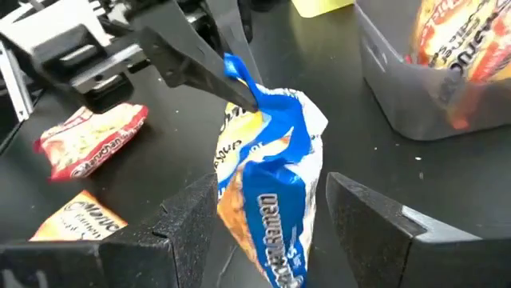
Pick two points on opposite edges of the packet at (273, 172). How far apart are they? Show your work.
Actual span ≈ 5.6 cm
Edge pixels: (215, 167), (318, 177)
Span in pixels = √((318 - 215)² + (177 - 167)²) = 103 px
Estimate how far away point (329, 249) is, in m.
0.189
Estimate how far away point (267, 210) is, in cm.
12.3
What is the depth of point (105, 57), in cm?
16.1
